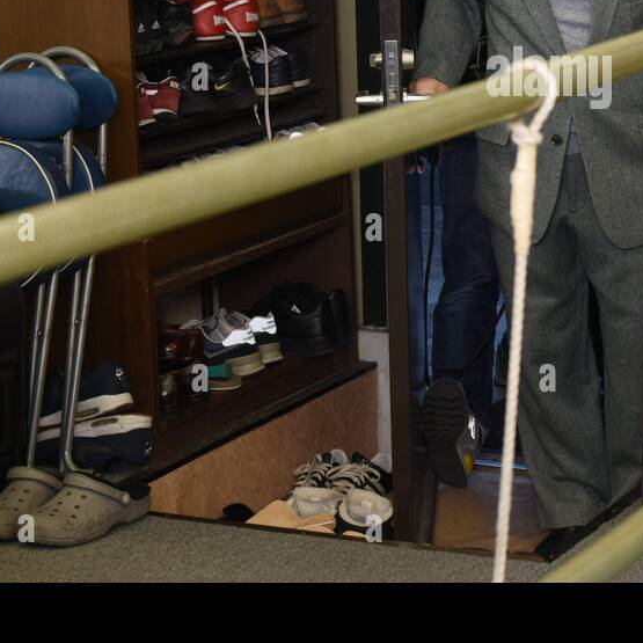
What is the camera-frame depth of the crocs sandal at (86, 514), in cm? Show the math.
Edge pixels: (29, 514), (146, 514)
Actual size across the line of sight ≈ 24.6 cm
Size in pixels = 146 − 29 = 117 px
Focal length ≈ 1770 px
Depth = focal length × actual size ÷ size in pixels = 1770 × 24.6 ÷ 117 = 372.2 cm
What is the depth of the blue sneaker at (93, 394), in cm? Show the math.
Edge pixels: (39, 420), (134, 399)
Actual size across the line of sight ≈ 23.3 cm
Size in pixels = √((134 − 39)² + (420 − 399)²) = 97 px
Depth = focal length × actual size ÷ size in pixels = 1770 × 23.3 ÷ 97 = 425.2 cm
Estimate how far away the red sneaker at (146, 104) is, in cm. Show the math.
Edge pixels: (144, 80), (146, 125)
Actual size across the line of sight ≈ 11.5 cm
Size in pixels = √((146 − 144)² + (125 − 80)²) = 45 px
Depth = focal length × actual size ÷ size in pixels = 1770 × 11.5 ÷ 45 = 452.3 cm
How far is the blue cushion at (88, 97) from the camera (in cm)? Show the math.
Edge pixels: (85, 64), (85, 132)
Actual size across the line of sight ≈ 15.7 cm
Size in pixels = 132 − 64 = 68 px
Depth = focal length × actual size ÷ size in pixels = 1770 × 15.7 ÷ 68 = 408.7 cm
